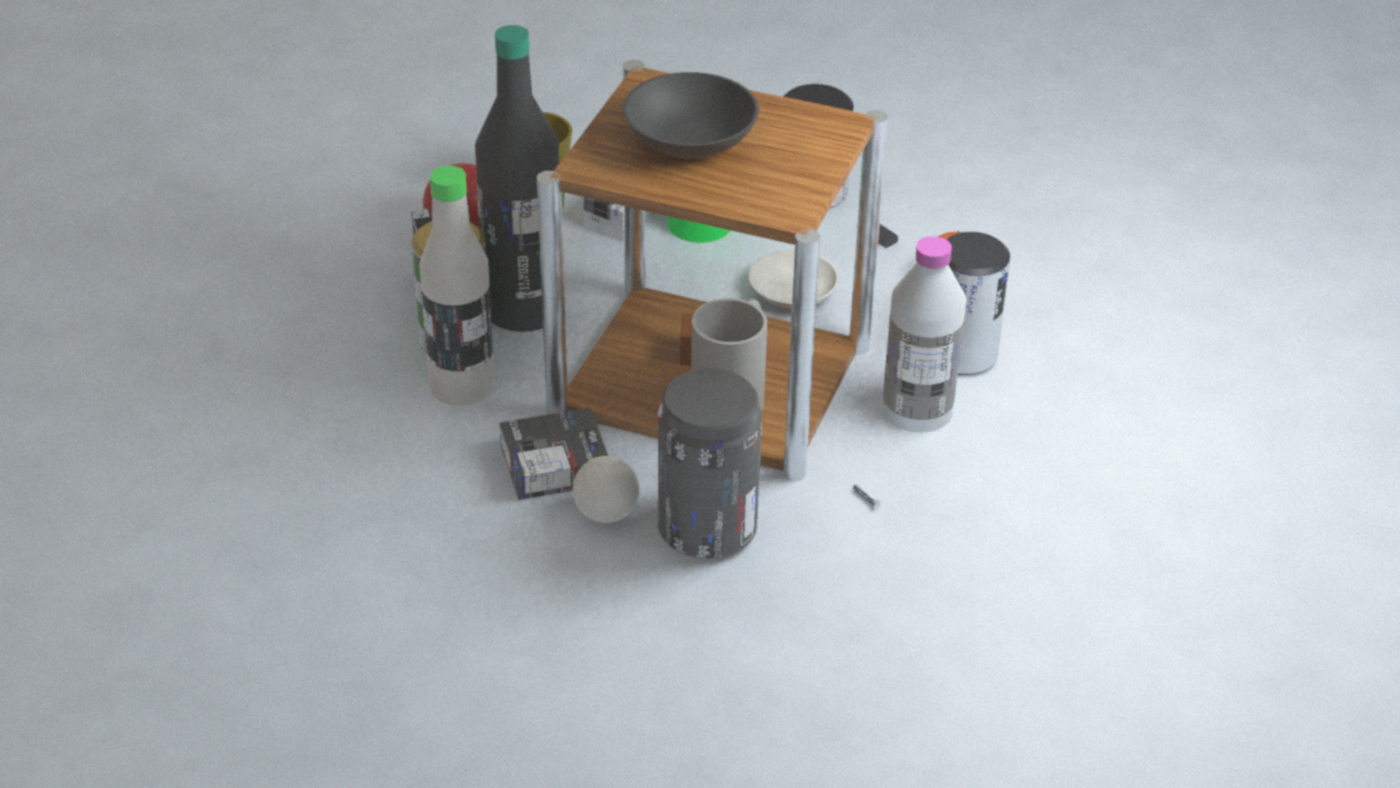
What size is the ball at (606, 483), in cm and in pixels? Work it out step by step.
Actual size: about 5.6 cm
Edge pixels: (606, 456), (606, 522)
Size in the image = 522 - 456 = 66 px
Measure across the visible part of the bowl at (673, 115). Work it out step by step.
Actual size: about 11.3 cm
Edge pixels: (624, 115), (757, 115)
Size in the image = 757 - 624 = 133 px
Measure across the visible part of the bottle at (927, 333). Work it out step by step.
Actual size: about 6.4 cm
Edge pixels: (888, 330), (961, 337)
Size in the image = sqrt((961 - 888)^2 + (337 - 330)^2) = 73 px
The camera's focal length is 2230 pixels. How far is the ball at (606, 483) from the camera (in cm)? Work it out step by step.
Distance from the camera = focal length * actual size / size in the image = 2230 * 5.6 / 66 = 189.2 cm
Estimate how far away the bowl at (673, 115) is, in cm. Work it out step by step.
Distance from the camera = focal length * actual size / size in the image = 2230 * 11.3 / 133 = 189.5 cm
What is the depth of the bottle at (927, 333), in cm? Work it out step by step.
Distance from the camera = focal length * actual size / size in the image = 2230 * 6.4 / 73 = 195.5 cm
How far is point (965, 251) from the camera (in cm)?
200.8
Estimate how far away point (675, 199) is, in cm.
182.9
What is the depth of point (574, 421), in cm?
196.3
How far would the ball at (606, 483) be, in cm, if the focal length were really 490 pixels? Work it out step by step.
Distance from the camera = focal length * actual size / size in the image = 490 * 5.6 / 66 = 41.6 cm
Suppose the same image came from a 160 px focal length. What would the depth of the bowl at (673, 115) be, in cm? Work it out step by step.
Distance from the camera = focal length * actual size / size in the image = 160 * 11.3 / 133 = 13.6 cm
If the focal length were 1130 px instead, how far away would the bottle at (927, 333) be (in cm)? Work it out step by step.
Distance from the camera = focal length * actual size / size in the image = 1130 * 6.4 / 73 = 99.1 cm
